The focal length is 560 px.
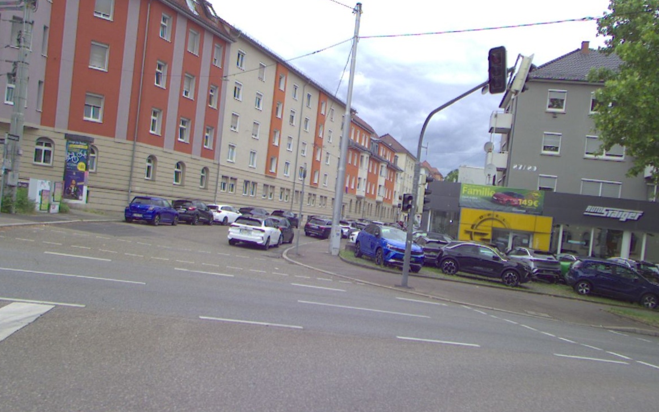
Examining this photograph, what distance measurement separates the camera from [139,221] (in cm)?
3005

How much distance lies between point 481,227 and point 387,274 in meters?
15.6

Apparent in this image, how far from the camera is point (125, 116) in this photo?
38484mm

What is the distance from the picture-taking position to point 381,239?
23.0m

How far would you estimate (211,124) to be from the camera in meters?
46.8

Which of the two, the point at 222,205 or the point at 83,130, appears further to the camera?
the point at 222,205

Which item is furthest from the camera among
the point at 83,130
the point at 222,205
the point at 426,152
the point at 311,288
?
the point at 222,205

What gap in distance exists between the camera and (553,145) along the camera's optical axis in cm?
3871

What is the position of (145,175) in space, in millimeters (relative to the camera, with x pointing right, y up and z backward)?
(-13211, 2086, -40063)

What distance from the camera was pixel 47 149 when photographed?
1419 inches

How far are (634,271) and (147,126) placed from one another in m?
31.3

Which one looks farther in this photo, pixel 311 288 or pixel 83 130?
pixel 83 130

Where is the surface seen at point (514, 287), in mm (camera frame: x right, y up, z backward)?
(7721, -3273, -23507)

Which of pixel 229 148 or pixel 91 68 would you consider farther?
pixel 229 148

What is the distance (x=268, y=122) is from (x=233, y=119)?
20.9 feet

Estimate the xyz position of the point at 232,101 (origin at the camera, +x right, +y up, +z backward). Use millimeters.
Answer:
(-8564, 8865, -49607)

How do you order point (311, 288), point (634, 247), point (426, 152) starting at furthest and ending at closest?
point (634, 247), point (426, 152), point (311, 288)

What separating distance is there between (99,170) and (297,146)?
1113 inches

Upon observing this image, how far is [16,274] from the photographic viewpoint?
950cm

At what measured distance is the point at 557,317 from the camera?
17.1 metres

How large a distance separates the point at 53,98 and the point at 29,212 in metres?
14.4

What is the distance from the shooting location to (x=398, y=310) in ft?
42.0

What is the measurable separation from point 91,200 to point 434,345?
33.9 m
